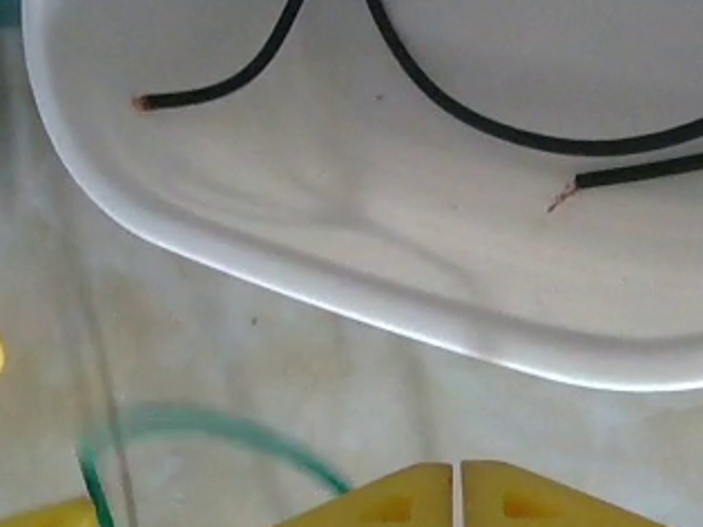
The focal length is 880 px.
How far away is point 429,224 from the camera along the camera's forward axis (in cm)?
19.5

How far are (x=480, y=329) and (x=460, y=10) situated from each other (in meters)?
0.094

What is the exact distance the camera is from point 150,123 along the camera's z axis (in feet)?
0.574

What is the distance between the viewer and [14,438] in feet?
0.878

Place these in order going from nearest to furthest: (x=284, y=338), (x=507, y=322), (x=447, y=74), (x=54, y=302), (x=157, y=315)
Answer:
(x=507, y=322), (x=447, y=74), (x=284, y=338), (x=157, y=315), (x=54, y=302)

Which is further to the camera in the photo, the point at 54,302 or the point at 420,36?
the point at 54,302

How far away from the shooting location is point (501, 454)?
18.8cm

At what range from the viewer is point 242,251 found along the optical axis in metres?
0.141

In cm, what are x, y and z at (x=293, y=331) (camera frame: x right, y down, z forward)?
(-1.3, 1.6, 21.5)

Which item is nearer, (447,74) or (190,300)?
(447,74)

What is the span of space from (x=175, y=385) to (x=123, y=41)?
0.095 m

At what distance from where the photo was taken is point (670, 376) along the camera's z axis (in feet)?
0.347

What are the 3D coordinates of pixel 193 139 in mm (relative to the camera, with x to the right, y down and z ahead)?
(-32, -25, 182)

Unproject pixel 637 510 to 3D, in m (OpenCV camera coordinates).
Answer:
(0.056, 0.048, 0.173)

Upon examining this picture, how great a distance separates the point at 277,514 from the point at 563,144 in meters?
0.113

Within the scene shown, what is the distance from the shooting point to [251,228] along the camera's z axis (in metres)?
0.151

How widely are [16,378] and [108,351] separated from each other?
0.123 feet

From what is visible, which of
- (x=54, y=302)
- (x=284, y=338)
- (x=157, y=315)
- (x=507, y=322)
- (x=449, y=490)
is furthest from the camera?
(x=54, y=302)

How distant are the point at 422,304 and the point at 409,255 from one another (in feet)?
0.242

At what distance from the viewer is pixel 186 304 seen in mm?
233

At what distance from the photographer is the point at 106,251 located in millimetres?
248

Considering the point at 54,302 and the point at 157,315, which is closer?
the point at 157,315

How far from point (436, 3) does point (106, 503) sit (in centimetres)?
15.8
